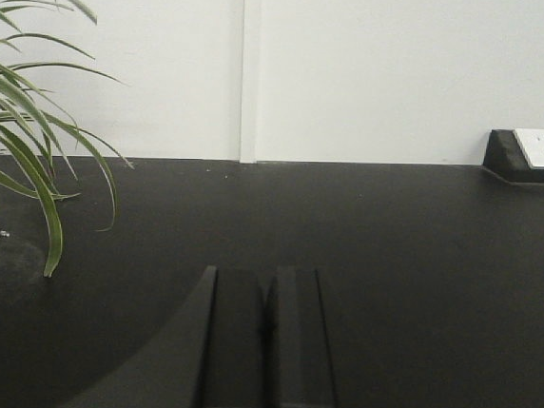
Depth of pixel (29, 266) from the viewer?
Approximately 46.8 centimeters.
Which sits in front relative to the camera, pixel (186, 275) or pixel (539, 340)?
Pixel (539, 340), by the look of it.
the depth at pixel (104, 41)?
71.9 centimeters, roughly.
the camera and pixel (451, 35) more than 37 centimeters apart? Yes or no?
Yes
